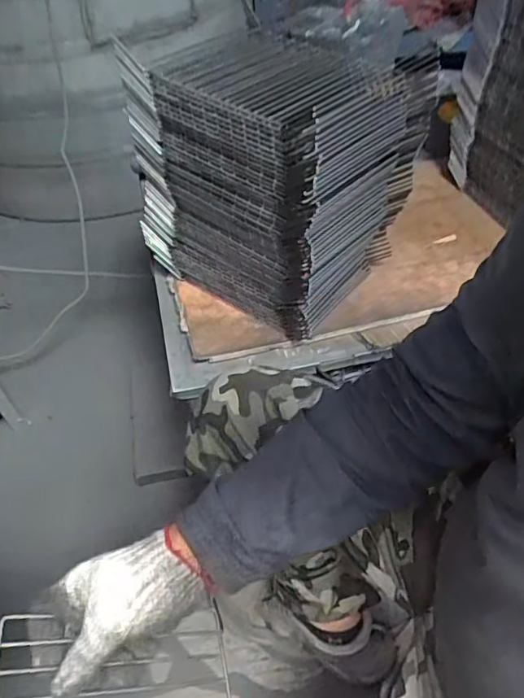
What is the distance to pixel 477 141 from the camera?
952 millimetres

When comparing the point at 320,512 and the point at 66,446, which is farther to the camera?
the point at 66,446

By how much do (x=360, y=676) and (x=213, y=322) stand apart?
57.7 cm

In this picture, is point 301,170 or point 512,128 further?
point 512,128

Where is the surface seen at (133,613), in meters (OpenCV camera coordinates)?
(-0.098, 0.202, 0.419)

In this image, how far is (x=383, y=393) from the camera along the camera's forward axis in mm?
459

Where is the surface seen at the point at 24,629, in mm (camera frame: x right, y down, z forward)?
(-192, 227, 443)

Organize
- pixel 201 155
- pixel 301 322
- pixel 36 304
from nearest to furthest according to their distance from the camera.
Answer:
pixel 201 155 < pixel 301 322 < pixel 36 304

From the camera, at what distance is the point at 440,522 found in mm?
543

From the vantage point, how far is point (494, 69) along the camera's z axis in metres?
0.878

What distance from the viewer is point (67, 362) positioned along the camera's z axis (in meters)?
1.271

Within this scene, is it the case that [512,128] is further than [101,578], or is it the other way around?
[512,128]

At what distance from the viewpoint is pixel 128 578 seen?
1.406 feet

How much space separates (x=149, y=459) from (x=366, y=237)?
63.7cm

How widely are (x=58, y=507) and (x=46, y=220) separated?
88.3cm

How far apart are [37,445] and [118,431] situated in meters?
0.185

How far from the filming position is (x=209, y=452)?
65.1 cm

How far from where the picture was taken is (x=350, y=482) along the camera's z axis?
45.5cm

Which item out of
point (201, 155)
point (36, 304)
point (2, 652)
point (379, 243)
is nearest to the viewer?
point (2, 652)

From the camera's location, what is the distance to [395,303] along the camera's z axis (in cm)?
81.3

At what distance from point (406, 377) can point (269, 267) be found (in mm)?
299

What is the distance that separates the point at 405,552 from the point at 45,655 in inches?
13.41

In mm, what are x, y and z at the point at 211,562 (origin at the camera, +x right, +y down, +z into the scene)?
(-40, 172, 441)
